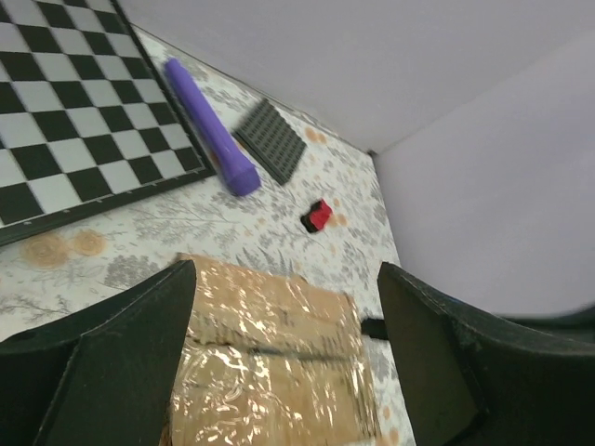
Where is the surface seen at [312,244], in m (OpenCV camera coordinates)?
(0.040, 0.033, 0.654)

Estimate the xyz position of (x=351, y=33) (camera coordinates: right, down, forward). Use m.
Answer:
(0.112, -0.349, 0.657)

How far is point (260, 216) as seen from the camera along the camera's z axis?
0.585m

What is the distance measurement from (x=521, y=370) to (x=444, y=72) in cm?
86.0

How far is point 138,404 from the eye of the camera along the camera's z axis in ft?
0.314

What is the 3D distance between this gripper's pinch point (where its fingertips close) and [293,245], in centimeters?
46.5

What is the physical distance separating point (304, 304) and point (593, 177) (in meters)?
0.713

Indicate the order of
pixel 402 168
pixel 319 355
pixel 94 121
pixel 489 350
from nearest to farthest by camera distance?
pixel 489 350
pixel 319 355
pixel 94 121
pixel 402 168

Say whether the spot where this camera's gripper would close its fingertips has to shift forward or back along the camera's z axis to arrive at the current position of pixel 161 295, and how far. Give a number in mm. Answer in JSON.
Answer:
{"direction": "back", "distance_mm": 39}

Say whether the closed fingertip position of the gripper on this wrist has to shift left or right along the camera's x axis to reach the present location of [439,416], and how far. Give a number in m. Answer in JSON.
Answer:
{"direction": "right", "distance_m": 0.039}

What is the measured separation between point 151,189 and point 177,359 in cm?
34.7

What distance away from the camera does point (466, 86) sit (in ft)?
2.737

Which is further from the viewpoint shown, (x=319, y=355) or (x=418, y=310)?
(x=319, y=355)

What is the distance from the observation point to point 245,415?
0.183 meters

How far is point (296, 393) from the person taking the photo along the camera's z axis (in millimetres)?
214

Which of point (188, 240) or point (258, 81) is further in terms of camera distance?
point (258, 81)

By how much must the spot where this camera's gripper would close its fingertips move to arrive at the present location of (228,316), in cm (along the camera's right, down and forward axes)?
(-3.5, 3.5, 6.5)

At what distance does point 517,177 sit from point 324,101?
444 millimetres

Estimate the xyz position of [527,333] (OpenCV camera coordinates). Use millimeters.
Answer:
(52, 24, 79)

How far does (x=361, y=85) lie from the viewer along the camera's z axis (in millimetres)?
781

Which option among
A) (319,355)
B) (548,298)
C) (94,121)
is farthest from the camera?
(548,298)

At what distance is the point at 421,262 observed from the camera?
2.890 feet

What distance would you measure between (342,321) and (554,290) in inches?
24.28

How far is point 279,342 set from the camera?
8.95 inches

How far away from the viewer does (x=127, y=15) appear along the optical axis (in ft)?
1.817

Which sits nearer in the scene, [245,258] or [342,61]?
[245,258]

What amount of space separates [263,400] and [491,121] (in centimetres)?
85.9
